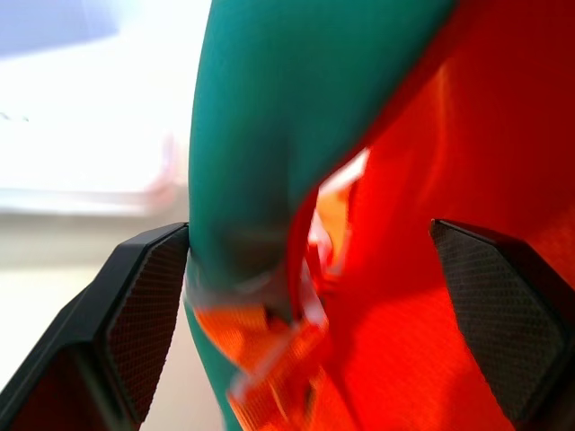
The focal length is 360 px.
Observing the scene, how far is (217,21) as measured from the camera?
0.064m

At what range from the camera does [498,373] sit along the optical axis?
74 mm

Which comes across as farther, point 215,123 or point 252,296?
point 252,296

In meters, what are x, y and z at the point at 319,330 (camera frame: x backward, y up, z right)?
(-0.113, -0.037, 0.012)

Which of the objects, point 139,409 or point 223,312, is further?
point 223,312

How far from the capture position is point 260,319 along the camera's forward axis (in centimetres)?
10.6

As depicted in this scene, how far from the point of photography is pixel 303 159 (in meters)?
0.073

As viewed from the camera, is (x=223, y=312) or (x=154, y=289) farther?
(x=223, y=312)

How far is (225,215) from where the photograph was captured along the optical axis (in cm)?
8.4

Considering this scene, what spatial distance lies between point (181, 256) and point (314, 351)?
0.171ft

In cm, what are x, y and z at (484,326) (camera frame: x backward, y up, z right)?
(-7.9, -2.5, 4.5)

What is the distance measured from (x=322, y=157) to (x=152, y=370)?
57 mm

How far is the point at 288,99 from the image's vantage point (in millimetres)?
66

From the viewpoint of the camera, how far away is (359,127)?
0.067 metres

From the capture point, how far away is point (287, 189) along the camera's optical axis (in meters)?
0.078

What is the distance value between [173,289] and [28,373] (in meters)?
0.036

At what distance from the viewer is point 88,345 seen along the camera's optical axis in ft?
0.183

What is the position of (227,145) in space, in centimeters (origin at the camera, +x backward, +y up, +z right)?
(-7.3, 1.4, -1.1)

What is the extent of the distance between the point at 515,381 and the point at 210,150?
0.077 meters
